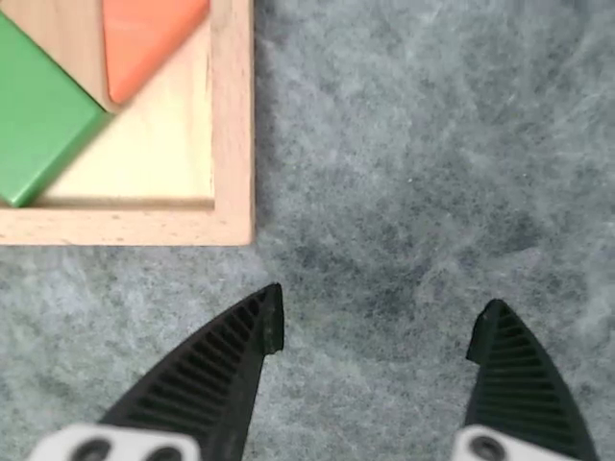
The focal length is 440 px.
Q1. Please report the distance between the lens and the spot at pixel (x=298, y=109).
A1. 12.4 centimetres.

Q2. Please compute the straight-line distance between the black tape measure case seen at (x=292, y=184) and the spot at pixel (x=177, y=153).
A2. Not in frame.

Q3. How far away does the green square sit from the point where this was shot?
A3. 11.1 centimetres.

